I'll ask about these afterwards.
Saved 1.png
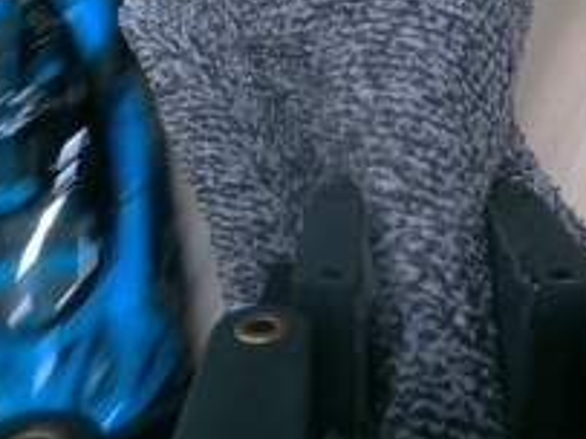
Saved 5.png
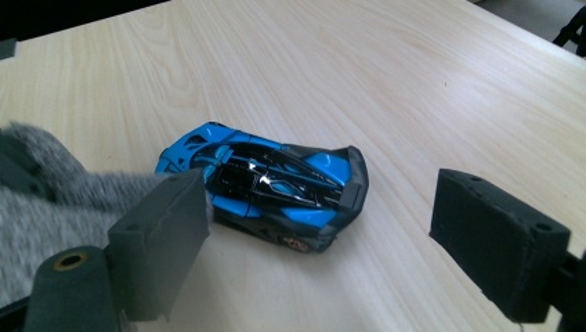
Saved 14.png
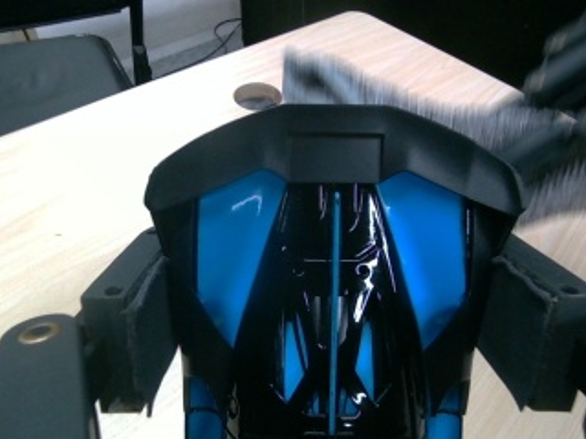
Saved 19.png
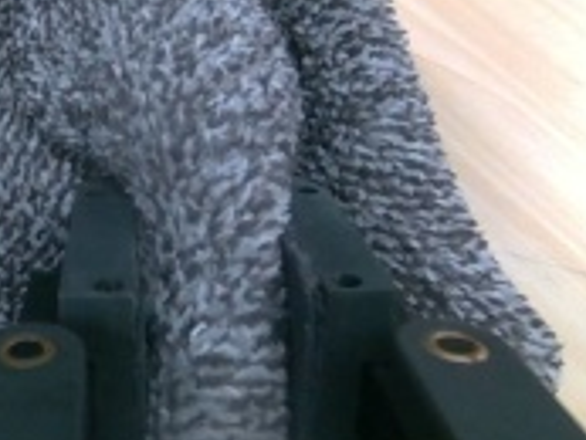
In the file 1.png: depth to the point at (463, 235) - 3.1 inches
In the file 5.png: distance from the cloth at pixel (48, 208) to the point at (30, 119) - 9.1 inches
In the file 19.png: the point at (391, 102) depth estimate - 3.9 inches
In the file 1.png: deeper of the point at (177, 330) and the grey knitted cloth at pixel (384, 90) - The point at (177, 330)
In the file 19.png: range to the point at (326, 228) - 3.2 inches
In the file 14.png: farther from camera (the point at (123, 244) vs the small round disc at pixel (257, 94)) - The small round disc at pixel (257, 94)
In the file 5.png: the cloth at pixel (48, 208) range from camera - 4.9 inches
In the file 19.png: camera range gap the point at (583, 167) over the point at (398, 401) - 6.1 inches
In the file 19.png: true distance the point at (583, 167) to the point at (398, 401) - 6.8 inches
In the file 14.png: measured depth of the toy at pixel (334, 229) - 2.8 inches
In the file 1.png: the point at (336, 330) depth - 2.8 inches
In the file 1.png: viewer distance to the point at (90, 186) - 6.6 inches
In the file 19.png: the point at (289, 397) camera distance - 3.0 inches
